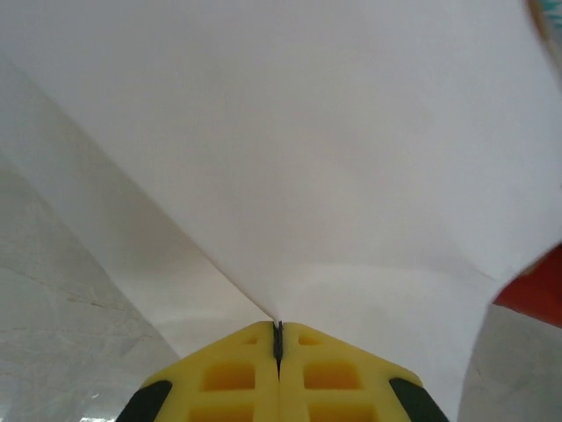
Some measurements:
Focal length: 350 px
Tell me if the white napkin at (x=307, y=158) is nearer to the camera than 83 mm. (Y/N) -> N.
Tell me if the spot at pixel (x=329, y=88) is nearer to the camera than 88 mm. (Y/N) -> N.
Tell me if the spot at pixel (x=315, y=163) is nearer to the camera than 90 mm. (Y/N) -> N.
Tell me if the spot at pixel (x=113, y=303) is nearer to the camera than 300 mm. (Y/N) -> Y.
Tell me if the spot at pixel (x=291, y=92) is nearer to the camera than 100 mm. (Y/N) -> N.
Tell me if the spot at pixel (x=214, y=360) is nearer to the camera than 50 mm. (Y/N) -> N.
